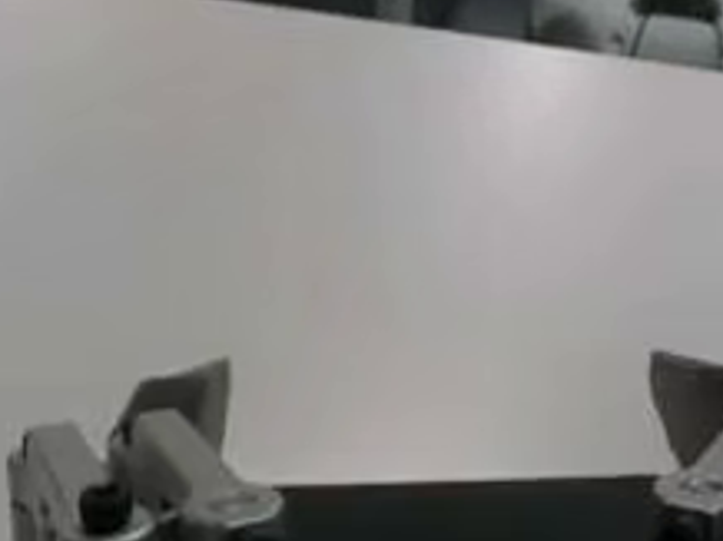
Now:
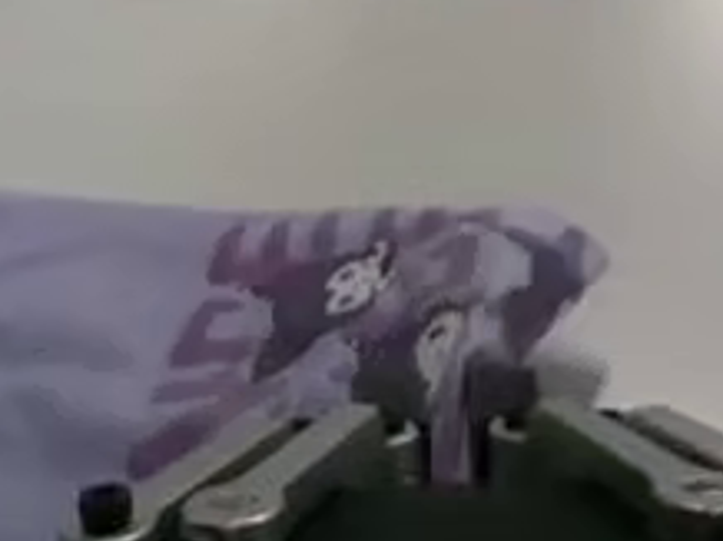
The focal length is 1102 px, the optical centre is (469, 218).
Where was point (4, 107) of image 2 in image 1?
out of view
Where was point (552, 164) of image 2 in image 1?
[245, 160]
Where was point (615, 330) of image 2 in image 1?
[259, 288]
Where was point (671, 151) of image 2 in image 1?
[346, 162]
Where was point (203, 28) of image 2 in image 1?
out of view
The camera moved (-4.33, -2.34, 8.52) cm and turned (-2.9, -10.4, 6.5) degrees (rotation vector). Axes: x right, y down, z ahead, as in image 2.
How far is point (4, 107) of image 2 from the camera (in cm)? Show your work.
Match in image 1: out of view, so can't triangulate
Estimated depth ≈ 48.7 cm
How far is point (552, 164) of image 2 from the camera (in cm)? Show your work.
Match in image 1: (245, 160)
Lens distortion: small
Corrected for the turn = (245, 160) rotated by (2.9, 10.4, -6.5) degrees = (439, 120)
Disparity in x = 439 - 552 = -113 px
Pixels from centre = 439 - 469 = -30 px
Depth = (focal length × move right - pixels from centre × move ahead) / disparity = (1102 × (-4.33) - (-30) × 8.52) / (-113) = (-4771.66 - (-255.6)) / (-113) = -4516.06 / (-113) = 40.0 cm
